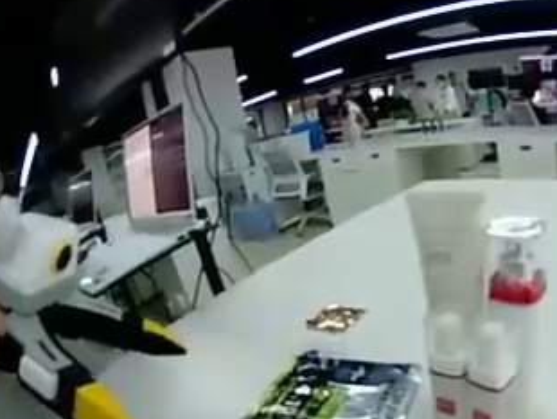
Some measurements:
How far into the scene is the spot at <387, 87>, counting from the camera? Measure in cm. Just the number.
535.1
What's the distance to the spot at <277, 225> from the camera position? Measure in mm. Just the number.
3831
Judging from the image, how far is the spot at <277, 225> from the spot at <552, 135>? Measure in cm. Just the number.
264.7
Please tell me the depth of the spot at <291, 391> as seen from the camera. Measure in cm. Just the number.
35.9
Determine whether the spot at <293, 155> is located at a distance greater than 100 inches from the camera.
Yes
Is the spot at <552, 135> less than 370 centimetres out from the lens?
Yes
